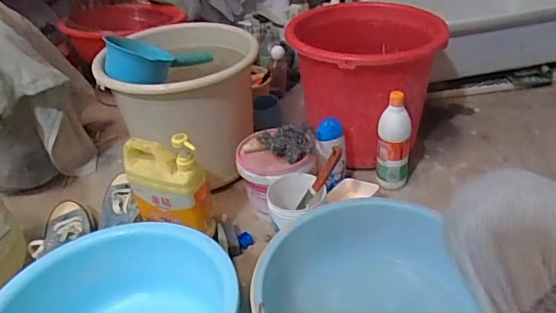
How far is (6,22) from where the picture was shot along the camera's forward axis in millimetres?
1016

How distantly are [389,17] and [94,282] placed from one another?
85.6 centimetres

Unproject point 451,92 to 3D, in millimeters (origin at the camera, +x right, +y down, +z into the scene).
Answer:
(498, -180, 1336)

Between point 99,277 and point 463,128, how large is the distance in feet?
2.963

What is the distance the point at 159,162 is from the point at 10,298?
0.303 metres

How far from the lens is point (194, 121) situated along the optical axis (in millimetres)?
959

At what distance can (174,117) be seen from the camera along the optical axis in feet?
3.122

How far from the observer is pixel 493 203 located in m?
0.371

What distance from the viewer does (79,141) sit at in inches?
46.61

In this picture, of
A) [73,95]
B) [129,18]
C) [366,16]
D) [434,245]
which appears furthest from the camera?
[129,18]

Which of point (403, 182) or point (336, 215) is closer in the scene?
point (336, 215)

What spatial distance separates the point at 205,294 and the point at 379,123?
47.7 centimetres

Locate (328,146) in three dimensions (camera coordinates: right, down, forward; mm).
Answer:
(103, -19, 954)

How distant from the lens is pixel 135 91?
0.897 m

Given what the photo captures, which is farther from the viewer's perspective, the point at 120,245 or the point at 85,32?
the point at 85,32

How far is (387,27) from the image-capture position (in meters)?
1.148

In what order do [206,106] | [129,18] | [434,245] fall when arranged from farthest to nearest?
[129,18], [206,106], [434,245]

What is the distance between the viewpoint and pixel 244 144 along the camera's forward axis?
967 mm

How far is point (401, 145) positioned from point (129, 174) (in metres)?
0.525

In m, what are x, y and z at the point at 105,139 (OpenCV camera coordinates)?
(-0.473, -0.046, 1.352)

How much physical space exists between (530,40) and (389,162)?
2.195ft

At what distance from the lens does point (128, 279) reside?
803mm

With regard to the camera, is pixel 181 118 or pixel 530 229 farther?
pixel 181 118
